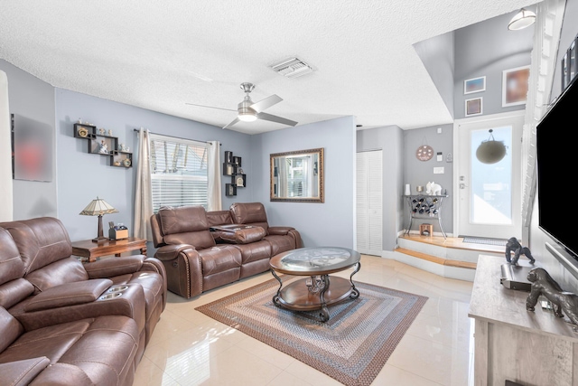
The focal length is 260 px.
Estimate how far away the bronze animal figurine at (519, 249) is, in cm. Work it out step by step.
Edges: (505, 257), (534, 257)
Physical size ≈ 23.5 cm
Size in the image = 534 − 505 = 29 px
Depth = focal length × physical size / size in the image = 260 × 23.5 / 29 = 210.7 cm
